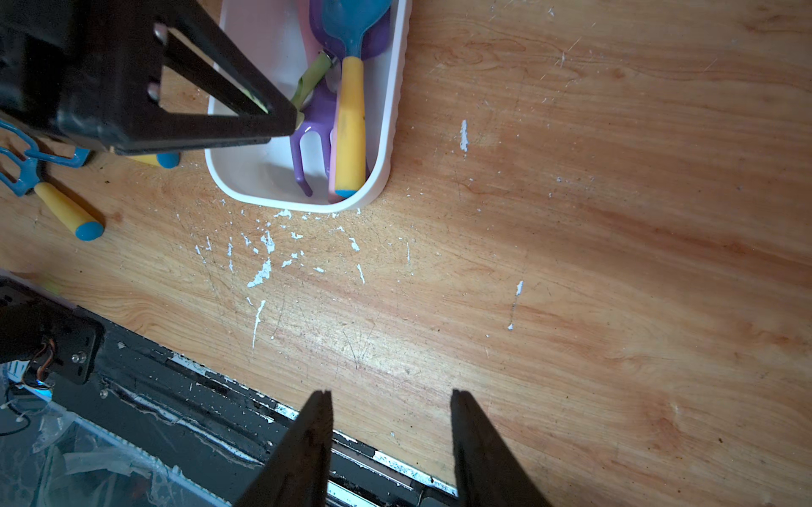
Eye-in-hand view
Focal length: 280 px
**If you want to line up with the white storage box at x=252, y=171, is it a left or a right move?**
left

**How deep is the white storage box relative to the fingertips, in the gripper's pointing direction, in centimeters? Number only.**
22.7

**Using the camera on my hand, how far up or down is the white storage box from where I point, in centimeters? Number only. Count up as positive.**
2.5

